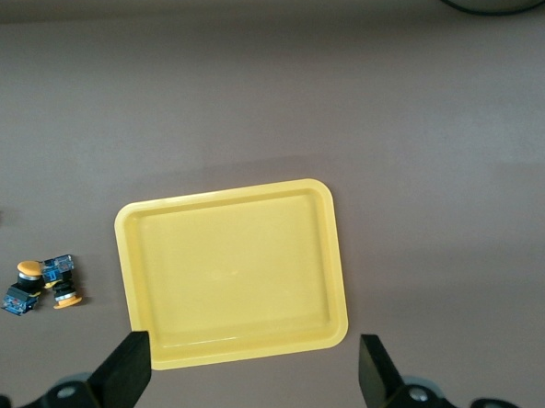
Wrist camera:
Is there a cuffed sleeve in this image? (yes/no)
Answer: No
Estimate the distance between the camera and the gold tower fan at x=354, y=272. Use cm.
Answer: Not visible
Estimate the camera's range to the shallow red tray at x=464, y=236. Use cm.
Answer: No shallow red tray in this image
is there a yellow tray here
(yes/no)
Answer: Yes
